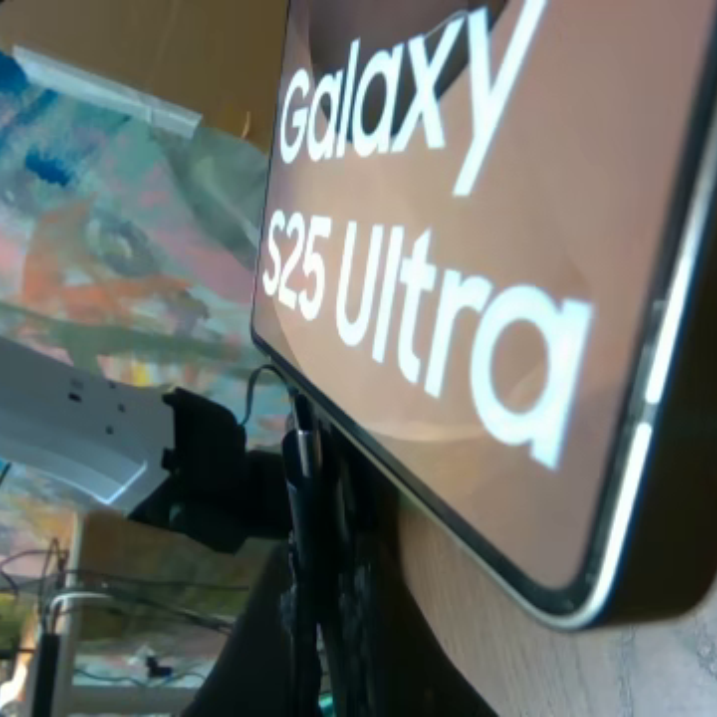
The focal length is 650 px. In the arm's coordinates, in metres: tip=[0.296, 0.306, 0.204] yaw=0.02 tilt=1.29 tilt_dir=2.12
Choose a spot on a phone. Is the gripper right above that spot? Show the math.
Phone: at (475, 299)
Where the gripper would land: right of the image
Offset right in the image ≈ 0.058 m (measured in the arm's xy plane; from this camera angle, the point appears left of the landing spot)
Offset up in the image ≈ 0.010 m
Image right, in the arm's axes = (cos(yaw), sin(yaw)) = (cos(0.02), sin(0.02)) = (1.000, 0.020)
Image up, in the arm's axes = (-sin(yaw), cos(yaw)) = (-0.020, 1.000)
Move = offset right × image right + offset up × image up = 0.058 × (1.000, 0.020) + 0.010 × (-0.020, 1.000) = (0.058, 0.011) m
Target = tip + move = (0.296, 0.306) + (0.058, 0.011) = (0.354, 0.317) m
Distance to move = √(0.058² + 0.011²) = 0.059 m
Lined up (within 0.02 m)? 0.059 ≥ 0.02, so no
